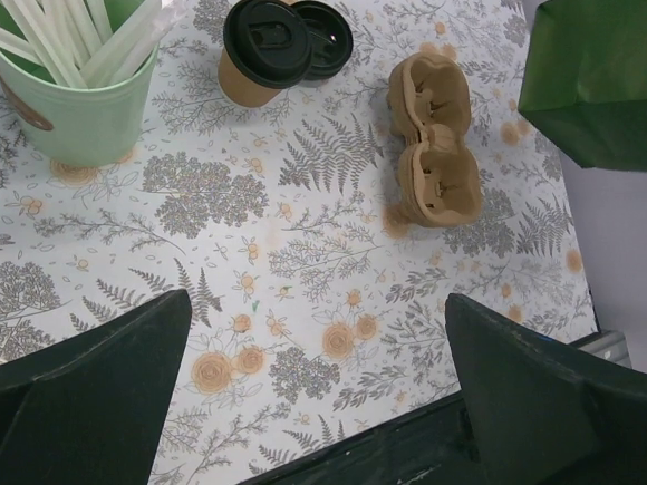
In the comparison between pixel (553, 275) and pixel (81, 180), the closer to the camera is pixel (81, 180).
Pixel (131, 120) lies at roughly 363 mm from the camera.
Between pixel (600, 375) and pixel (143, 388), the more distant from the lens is pixel (143, 388).
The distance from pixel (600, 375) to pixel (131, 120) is 376 mm.
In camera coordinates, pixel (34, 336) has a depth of 371 mm.
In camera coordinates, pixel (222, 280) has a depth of 454 mm.
